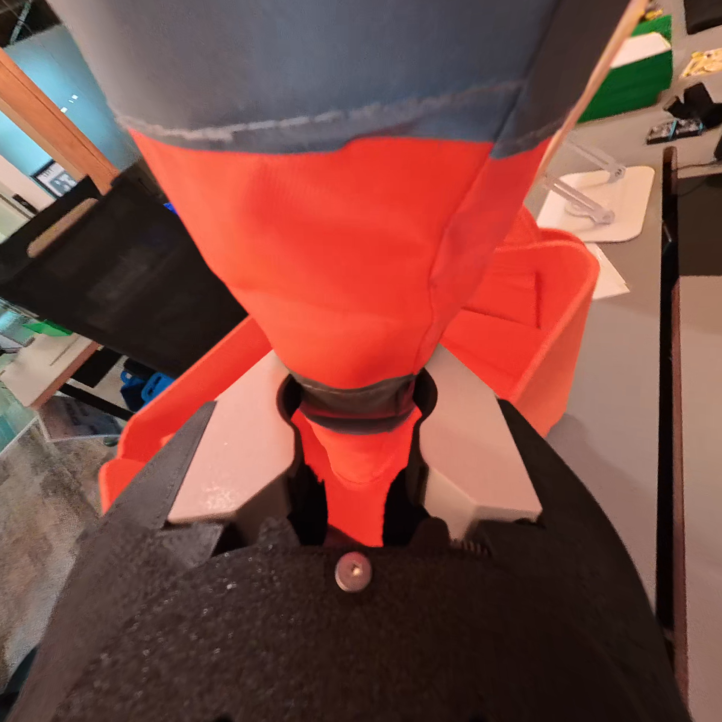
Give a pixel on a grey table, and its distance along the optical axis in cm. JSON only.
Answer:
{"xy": [617, 390], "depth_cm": 40.1}

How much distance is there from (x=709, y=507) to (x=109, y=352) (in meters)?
1.76

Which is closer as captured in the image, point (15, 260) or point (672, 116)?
point (672, 116)

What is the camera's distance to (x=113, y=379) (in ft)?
8.29

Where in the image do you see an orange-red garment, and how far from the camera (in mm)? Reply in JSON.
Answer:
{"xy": [336, 266], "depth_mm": 60}

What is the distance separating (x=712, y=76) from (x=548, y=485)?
1169 millimetres

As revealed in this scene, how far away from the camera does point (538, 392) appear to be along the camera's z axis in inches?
8.64

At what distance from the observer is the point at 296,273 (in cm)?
6.2

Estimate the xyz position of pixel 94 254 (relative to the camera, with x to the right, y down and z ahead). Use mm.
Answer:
(-600, -239, 681)

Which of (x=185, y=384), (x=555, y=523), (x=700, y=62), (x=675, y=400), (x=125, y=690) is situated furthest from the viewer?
(x=700, y=62)

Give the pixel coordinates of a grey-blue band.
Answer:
[312,70]

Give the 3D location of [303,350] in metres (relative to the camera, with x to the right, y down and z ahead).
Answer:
(-0.016, -0.003, 0.083)

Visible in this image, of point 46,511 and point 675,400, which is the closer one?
point 675,400

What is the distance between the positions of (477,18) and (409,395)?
92 millimetres

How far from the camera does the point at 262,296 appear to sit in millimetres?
69

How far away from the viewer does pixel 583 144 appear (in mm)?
577

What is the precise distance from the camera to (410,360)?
90 mm

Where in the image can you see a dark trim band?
(355, 406)

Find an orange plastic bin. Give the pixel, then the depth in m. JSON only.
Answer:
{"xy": [554, 343], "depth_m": 0.193}

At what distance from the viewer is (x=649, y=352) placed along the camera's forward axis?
1.352 feet

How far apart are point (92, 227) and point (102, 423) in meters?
1.60

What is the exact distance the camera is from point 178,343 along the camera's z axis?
753 millimetres
